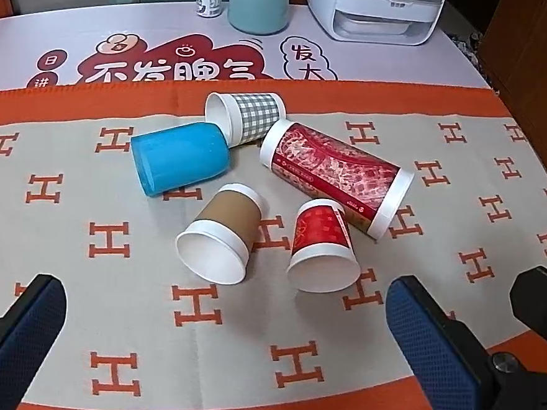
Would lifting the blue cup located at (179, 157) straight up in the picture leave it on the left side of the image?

yes

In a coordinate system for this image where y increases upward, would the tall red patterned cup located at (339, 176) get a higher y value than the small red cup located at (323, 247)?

yes

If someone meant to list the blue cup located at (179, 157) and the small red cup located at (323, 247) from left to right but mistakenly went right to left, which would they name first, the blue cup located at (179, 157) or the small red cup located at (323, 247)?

the small red cup

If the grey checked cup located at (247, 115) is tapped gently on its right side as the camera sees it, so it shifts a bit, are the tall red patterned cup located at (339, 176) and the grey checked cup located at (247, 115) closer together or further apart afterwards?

further apart

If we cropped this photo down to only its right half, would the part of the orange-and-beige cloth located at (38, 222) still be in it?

no

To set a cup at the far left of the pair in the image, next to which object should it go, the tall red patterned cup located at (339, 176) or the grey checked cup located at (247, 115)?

the grey checked cup

